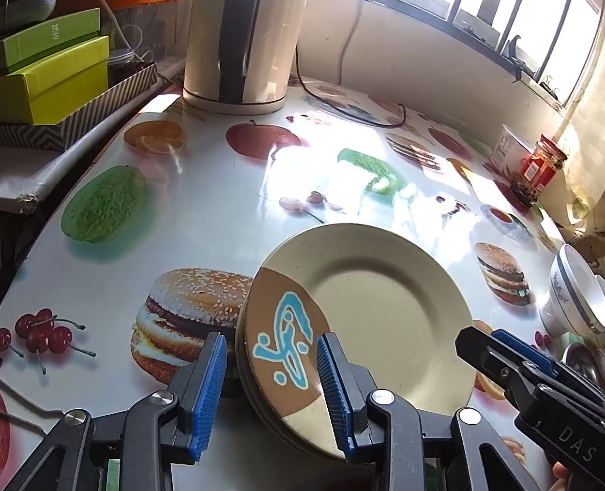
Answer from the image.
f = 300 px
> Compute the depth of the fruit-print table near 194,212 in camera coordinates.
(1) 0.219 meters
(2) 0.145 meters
1
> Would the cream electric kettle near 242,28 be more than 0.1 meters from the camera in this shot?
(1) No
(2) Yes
2
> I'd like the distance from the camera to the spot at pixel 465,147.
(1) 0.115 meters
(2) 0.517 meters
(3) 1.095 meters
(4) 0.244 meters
2
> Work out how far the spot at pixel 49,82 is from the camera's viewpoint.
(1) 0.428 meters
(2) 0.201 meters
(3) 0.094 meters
2
